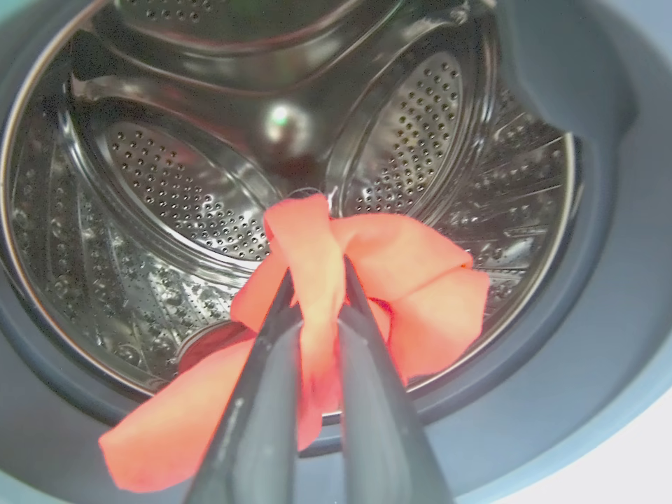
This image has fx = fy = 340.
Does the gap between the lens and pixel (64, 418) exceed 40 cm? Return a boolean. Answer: false
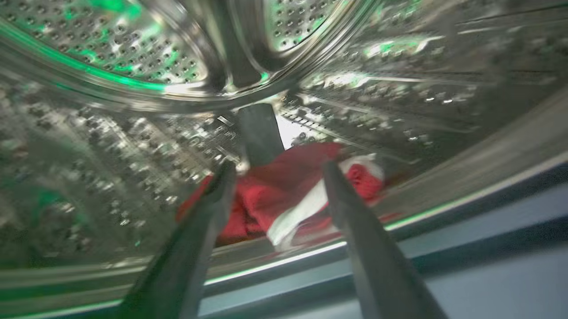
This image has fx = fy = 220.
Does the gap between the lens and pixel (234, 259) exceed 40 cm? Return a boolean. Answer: false
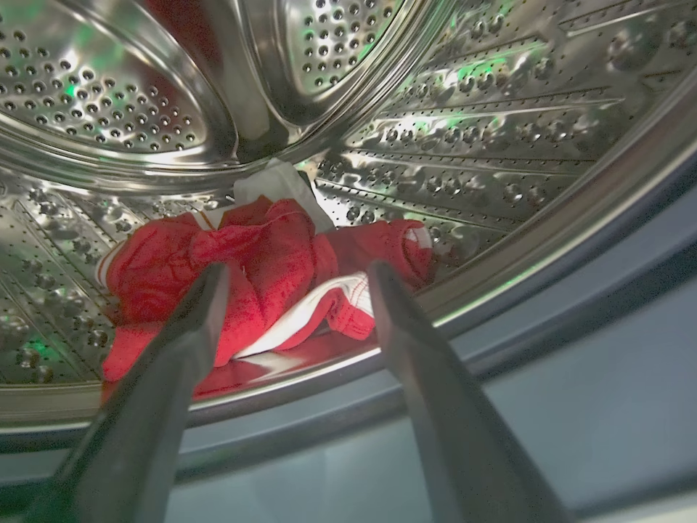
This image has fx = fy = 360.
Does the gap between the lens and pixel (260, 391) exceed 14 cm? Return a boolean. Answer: true
